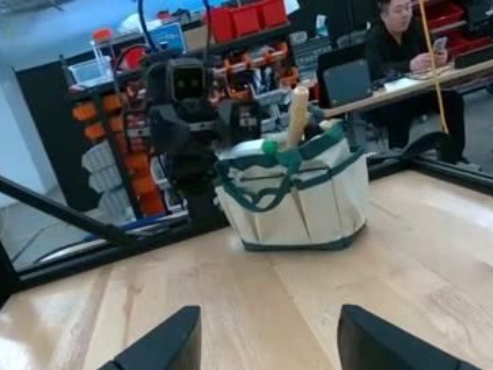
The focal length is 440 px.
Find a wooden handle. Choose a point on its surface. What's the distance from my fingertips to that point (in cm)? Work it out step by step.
Where the fingertips would meet: pixel (267, 323), depth ≈ 10.9 cm
Wooden handle: pixel (299, 94), depth ≈ 51.9 cm
Ahead = object depth − fingertip depth = 51.9 − 10.9 = 41.0 cm
Right of the fingertips ≈ 7.7 cm
Down from the fingertips ≈ -20.1 cm
Straight-line distance = √(ahead² + right² + down²) = √(41.0² + 7.7² + (-20.1)²) = 46.3 cm
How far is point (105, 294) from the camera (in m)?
0.637
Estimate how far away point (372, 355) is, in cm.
8.5
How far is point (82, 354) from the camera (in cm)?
49.5
